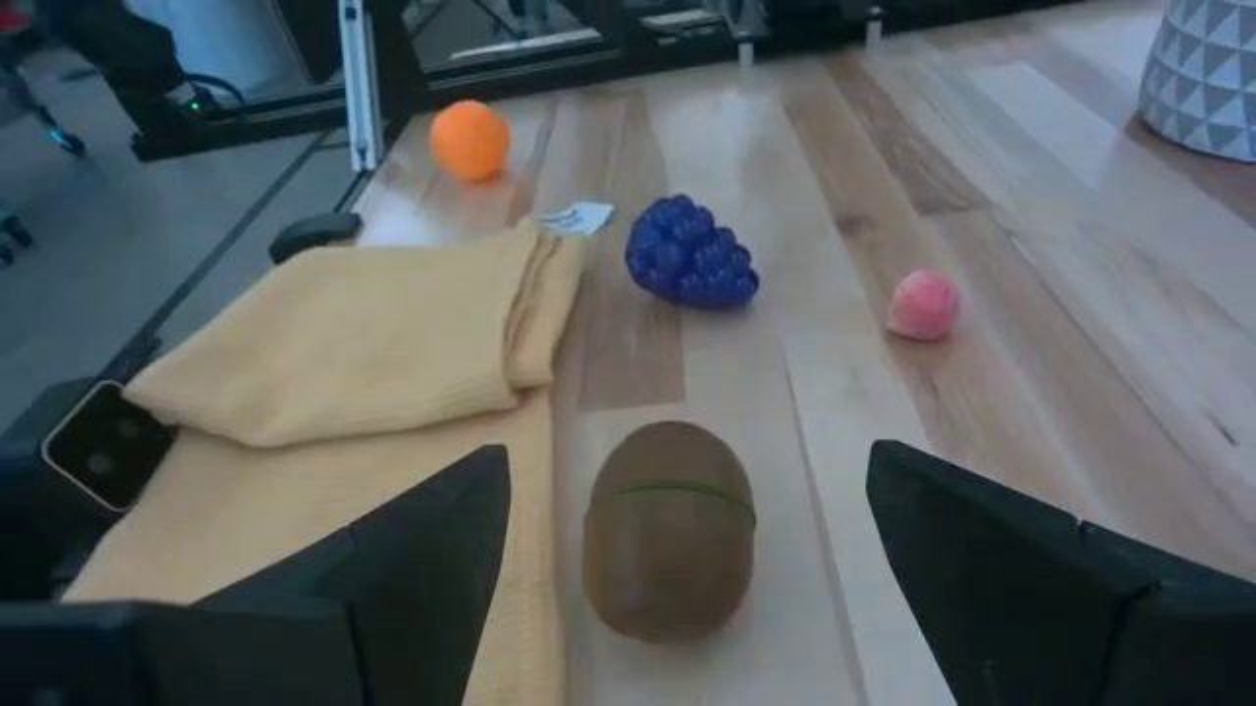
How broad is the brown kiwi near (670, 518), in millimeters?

Edge to edge, the brown kiwi near (670, 518) spans 48mm.

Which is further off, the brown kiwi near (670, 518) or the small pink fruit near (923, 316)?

Measured from the camera, the farther of the brown kiwi near (670, 518) and the small pink fruit near (923, 316) is the small pink fruit.

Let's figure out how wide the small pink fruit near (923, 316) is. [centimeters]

A gripper closing on the small pink fruit near (923, 316) needs an opening of about 2.6cm.

